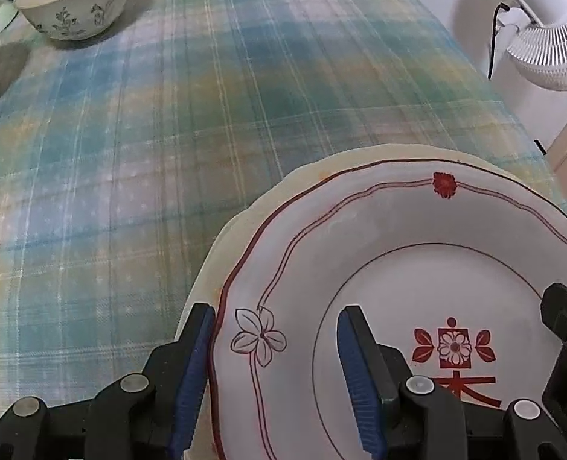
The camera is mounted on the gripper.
farther target (the spot at (419, 349), the spot at (266, 180)) ... The spot at (266, 180).
est. distance the red-trim plate located at (392, 255) to the spot at (142, 105) ... 20.0 cm.
the spot at (33, 390) to the spot at (340, 79) straight line ... 28.6 cm.
